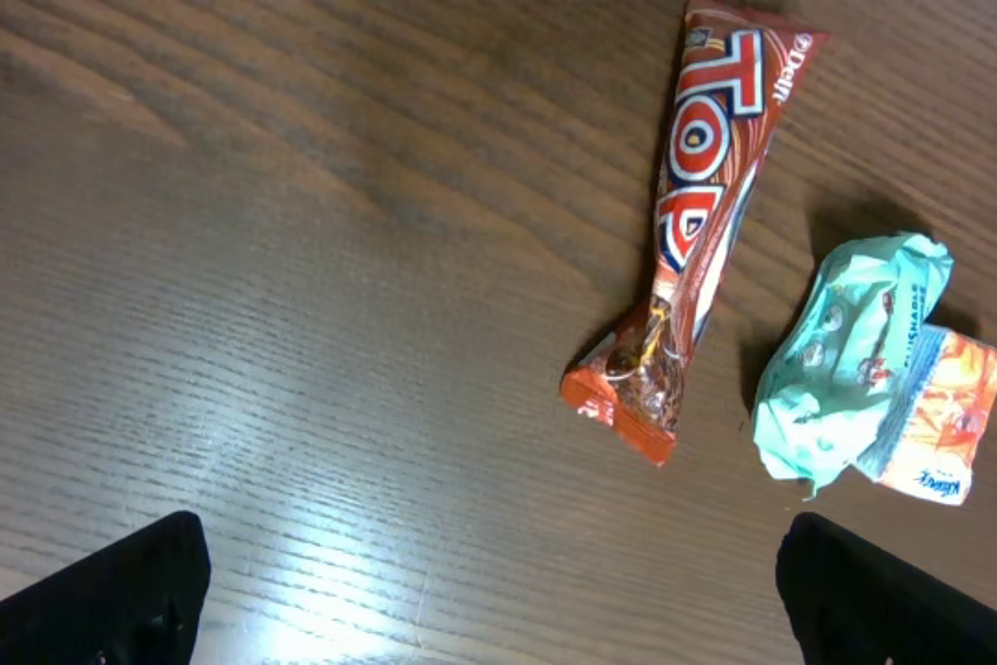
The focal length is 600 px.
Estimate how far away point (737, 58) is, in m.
0.216
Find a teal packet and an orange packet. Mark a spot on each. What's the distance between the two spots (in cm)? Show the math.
Teal packet: at (829, 386), depth ≈ 24.1 cm
Orange packet: at (748, 52), depth ≈ 21.5 cm
Difference in the image plane ≈ 13.1 cm
Depth difference = 24.1 − 21.5 = 2.6 cm
Distance = √(difference in the image plane² + depth difference²) = √(13.1² + 2.6²) = 13.4 cm
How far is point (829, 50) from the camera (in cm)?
25.0
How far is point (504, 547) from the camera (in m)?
0.270
